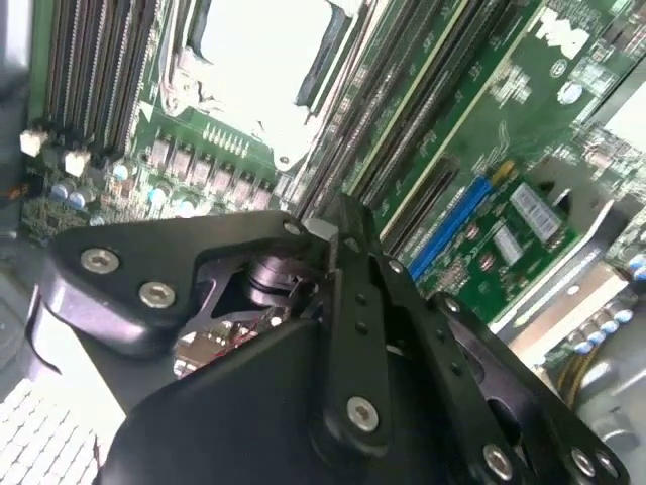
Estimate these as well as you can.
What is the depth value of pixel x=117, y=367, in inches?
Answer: 2.6in.
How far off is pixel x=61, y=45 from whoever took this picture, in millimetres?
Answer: I'd say 167mm.
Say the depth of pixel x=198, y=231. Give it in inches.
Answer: That's 3.6in.
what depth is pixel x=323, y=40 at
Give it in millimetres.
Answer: It's about 156mm away.
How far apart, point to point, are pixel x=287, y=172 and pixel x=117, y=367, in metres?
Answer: ~0.138m
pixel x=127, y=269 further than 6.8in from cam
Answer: no
